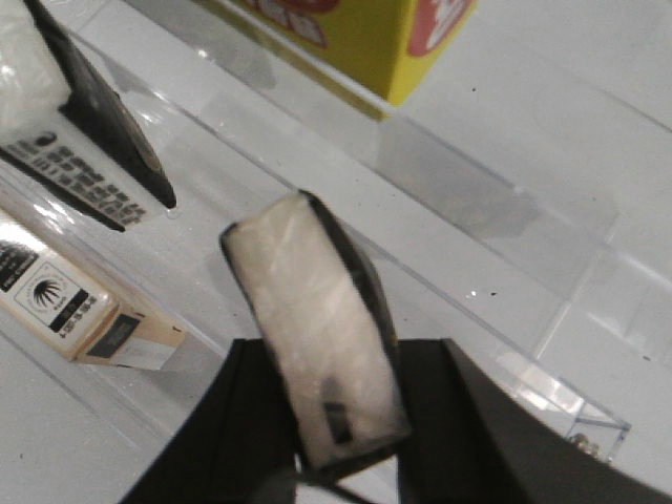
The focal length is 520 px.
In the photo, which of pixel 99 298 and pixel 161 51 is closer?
pixel 99 298

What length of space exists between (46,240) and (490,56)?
0.815 ft

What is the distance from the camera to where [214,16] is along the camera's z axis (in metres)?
0.127

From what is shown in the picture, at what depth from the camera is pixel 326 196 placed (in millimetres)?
271

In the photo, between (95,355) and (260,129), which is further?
(260,129)

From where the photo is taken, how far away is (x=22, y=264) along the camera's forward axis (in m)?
0.168

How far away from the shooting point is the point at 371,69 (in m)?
0.109

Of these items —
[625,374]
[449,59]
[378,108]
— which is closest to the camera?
[378,108]

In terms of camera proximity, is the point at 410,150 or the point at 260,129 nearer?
the point at 410,150

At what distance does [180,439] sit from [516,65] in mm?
283

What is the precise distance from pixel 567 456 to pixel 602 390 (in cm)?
20.2

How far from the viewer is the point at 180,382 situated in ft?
0.798

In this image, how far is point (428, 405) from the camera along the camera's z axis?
0.090 m

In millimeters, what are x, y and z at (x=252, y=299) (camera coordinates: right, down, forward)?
(-15, 11, 95)

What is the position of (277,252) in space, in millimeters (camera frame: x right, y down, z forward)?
(-10, 2, 96)

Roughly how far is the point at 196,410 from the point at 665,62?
330 mm

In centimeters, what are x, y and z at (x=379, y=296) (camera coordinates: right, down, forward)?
(0.9, 1.1, 9.6)

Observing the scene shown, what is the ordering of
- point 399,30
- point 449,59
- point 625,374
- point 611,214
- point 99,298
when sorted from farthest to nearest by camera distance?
point 449,59 > point 611,214 > point 625,374 > point 99,298 > point 399,30

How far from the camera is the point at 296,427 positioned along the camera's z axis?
0.294ft

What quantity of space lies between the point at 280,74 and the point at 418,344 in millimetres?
75

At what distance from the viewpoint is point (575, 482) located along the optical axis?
0.070 meters

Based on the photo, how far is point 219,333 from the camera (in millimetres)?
249
